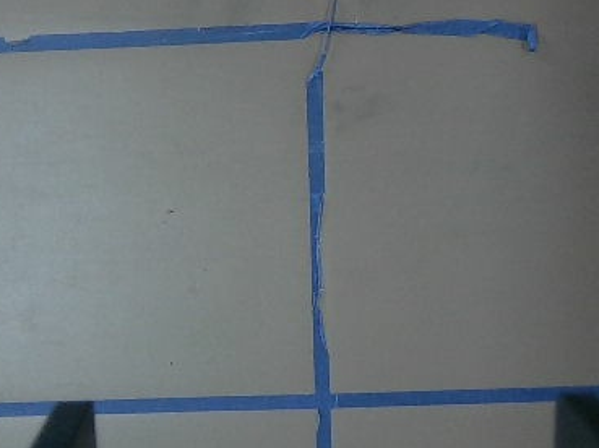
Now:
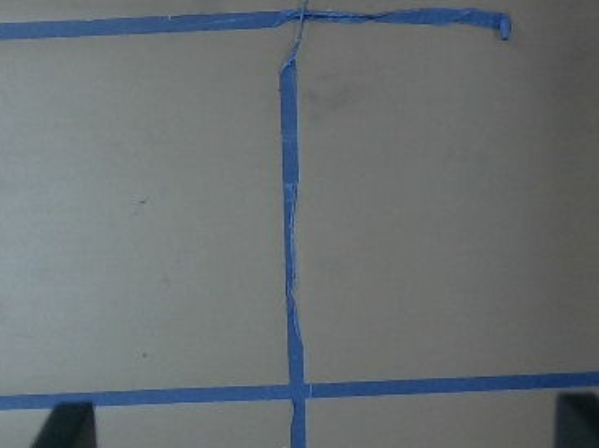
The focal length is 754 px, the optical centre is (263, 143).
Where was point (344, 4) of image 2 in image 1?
[371, 15]
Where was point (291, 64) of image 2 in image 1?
[318, 75]
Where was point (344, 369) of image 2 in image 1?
[370, 379]
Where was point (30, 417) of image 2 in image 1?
hidden
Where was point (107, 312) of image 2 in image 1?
[135, 320]
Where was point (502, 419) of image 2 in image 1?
[529, 431]
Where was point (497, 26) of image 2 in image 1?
[524, 38]
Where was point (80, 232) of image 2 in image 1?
[109, 241]
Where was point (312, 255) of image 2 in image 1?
[338, 265]
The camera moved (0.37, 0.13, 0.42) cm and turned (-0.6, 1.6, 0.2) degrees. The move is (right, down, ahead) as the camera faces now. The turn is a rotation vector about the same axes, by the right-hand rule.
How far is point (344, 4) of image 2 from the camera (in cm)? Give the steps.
In image 1: (371, 15)
Lens distortion: small
Without the rotation = (371, 15) rotated by (0.6, -1.6, -0.2) degrees = (349, 7)
Shift in x = 349 - 344 = 5 px, too small to triangulate
Depth ≈ 45.4 cm
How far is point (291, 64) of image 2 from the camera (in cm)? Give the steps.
In image 1: (318, 75)
Lens distortion: small
Without the rotation = (318, 75) rotated by (0.6, -1.6, -0.2) degrees = (297, 67)
Shift in x = 297 - 291 = 6 px, too small to triangulate
Depth ≈ 46.0 cm
